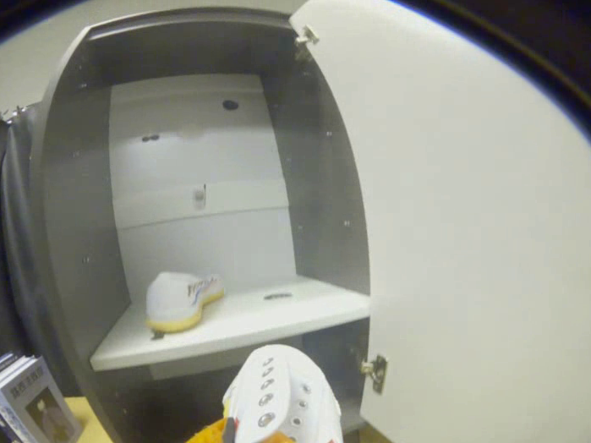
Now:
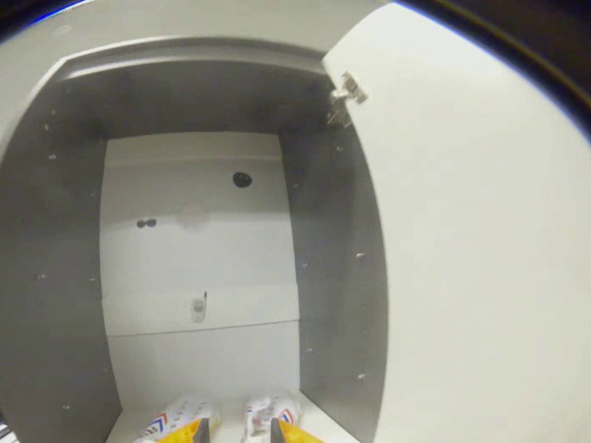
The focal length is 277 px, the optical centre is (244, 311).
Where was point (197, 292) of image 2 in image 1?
[197, 184]
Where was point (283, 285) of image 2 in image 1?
[272, 181]
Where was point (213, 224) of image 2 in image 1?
[208, 136]
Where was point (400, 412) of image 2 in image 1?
[383, 237]
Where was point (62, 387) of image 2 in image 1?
[86, 242]
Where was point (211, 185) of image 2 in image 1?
[204, 110]
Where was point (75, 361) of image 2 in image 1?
[96, 232]
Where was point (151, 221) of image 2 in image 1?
[155, 136]
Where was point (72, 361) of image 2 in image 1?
[93, 229]
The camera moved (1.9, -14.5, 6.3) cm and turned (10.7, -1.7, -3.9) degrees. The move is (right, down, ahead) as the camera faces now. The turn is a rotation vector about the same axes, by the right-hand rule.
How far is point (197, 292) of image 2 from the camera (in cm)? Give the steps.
Match in image 1: (197, 184)
Lens distortion: too large to triangulate
Estimated depth ≈ 45.8 cm
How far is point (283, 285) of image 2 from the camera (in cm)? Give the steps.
Match in image 1: (272, 181)
Lens distortion: too large to triangulate
Estimated depth ≈ 48.6 cm
